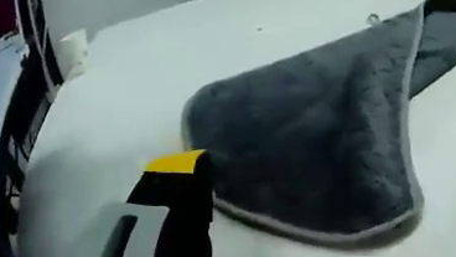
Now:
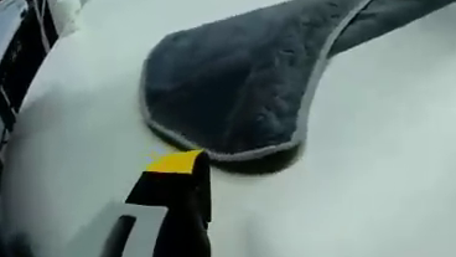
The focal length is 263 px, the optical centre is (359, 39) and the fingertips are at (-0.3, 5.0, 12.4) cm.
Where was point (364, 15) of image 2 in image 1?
[425, 53]
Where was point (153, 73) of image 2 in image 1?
[198, 136]
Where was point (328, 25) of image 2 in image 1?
[398, 69]
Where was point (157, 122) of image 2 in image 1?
[228, 201]
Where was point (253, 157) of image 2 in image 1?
[380, 232]
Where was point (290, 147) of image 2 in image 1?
[414, 212]
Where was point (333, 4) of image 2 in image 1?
[396, 45]
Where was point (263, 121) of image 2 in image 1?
[380, 188]
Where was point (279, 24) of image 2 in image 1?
[338, 71]
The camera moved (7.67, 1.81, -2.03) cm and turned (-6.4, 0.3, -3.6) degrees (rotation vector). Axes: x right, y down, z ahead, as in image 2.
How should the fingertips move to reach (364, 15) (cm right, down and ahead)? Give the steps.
Same point in image 1: (425, 53)
Lens distortion: small
Without the rotation = (425, 53) rotated by (6.4, -0.3, 3.6) degrees = (423, 28)
Shift in x = 423 - 364 = 59 px
Pixels from centre = 423 - 359 = 64 px
Depth = (focal length × move right - pixels from centre × move ahead) / shift = (263 × 7.67 - 64 × (-2.03)) / 59 = (2017.21 - (-129.92)) / 59 = 2147.13 / 59 = 36.4 cm
Right of the camera = (x - centre x) × depth / focal length = (364 - 359) × 36.4 / 263 = 0.7 cm
Down from the camera = (y - centre y) × depth / focal length = (15 - 39) × 36.4 / 263 = -3.3 cm
Offset = (right, down, depth) - fingertips = (0.7, -3.3, 36.4) - (-0.3, 5.0, 12.4) = (1.0, -8.3, 24.0) cm
Between the fingers? no
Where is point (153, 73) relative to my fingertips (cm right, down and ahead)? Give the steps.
Same point in image 1: (198, 136)
Lens distortion: too large to triangulate
Depth by eye ≈ 22.6 cm
Right of the camera ≈ -23.2 cm
Down from the camera ≈ 3.8 cm
Offset = (right, down, depth) - fingertips = (-23.2, 3.8, 22.6) - (-0.3, 5.0, 12.4) = (-22.9, -1.2, 10.2) cm
Between the fingers? no
